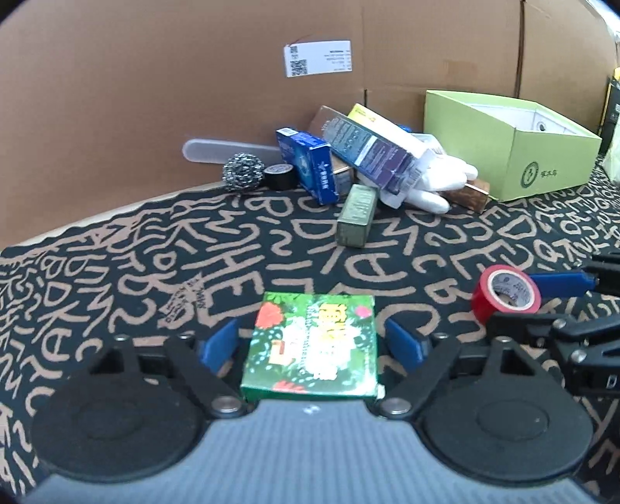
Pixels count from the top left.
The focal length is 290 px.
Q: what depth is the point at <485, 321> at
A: 15.1 cm
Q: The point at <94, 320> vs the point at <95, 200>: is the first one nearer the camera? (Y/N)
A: Y
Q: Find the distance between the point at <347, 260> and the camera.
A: 21.0 cm
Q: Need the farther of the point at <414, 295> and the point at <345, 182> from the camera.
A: The point at <345, 182>
